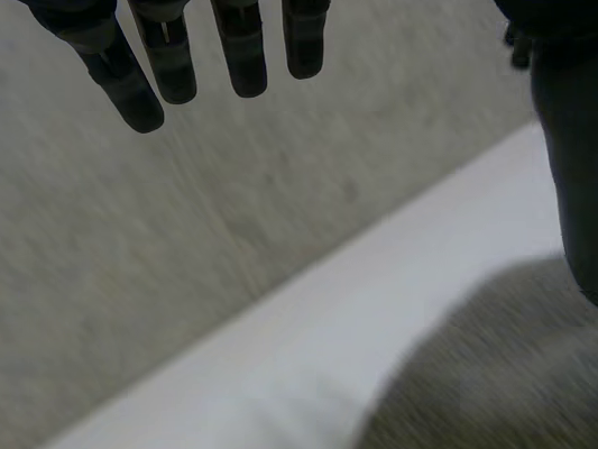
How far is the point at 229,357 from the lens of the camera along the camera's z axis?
50.0cm

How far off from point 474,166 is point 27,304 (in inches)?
27.55

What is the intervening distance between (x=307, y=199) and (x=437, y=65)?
350 millimetres

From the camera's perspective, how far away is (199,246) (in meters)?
0.614

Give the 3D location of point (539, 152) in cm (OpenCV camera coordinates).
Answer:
(36.7, -11.1, 65.9)

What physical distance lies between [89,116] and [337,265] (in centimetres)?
37.4

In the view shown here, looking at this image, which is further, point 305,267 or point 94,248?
point 305,267

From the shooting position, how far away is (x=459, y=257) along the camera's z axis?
44.4cm

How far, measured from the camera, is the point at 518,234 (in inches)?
17.19

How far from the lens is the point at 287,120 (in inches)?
26.31

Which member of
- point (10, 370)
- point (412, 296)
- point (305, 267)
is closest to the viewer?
point (412, 296)

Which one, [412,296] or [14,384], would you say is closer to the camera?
[412,296]

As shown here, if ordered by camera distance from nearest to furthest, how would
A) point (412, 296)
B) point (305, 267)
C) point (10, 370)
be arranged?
point (412, 296) < point (10, 370) < point (305, 267)

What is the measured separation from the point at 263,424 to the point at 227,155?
1.307ft

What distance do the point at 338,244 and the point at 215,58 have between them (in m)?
0.324

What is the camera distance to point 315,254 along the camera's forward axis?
2.235 ft

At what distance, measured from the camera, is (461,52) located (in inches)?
31.55

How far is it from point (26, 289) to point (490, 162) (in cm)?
70.0

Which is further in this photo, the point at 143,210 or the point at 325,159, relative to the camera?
the point at 325,159

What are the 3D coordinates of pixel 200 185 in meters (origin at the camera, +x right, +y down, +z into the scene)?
(-0.136, -0.053, 0.616)

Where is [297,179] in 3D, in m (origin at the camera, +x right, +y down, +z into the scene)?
(-0.001, -0.068, 0.672)

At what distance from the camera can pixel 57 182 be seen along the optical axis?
550mm

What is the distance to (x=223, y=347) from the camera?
54.1 cm
